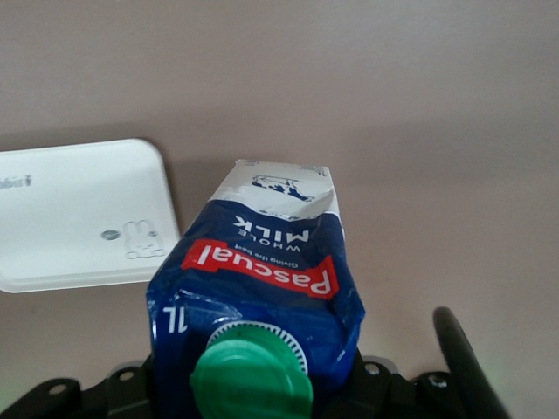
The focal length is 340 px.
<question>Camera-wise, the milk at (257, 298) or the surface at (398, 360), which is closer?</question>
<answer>The milk at (257, 298).</answer>
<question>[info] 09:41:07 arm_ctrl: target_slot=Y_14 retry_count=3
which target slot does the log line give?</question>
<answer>the target slot is Y_14.</answer>
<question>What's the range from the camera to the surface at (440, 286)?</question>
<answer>Depth: 55.3 cm.</answer>
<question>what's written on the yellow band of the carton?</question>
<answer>the band is actually red, and it says pascual.</answer>
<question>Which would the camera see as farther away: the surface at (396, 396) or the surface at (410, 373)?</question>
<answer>The surface at (410, 373), I'd say.</answer>
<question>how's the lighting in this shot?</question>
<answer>a bit dim and soft</answer>
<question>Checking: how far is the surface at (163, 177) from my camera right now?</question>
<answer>That's 46.6 cm.</answer>
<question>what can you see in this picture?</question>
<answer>a blue, white and red pascual milk carton with a green cap is between dark gripper parts, next to a white object with a small bunny drawing on a plain beige surface.</answer>
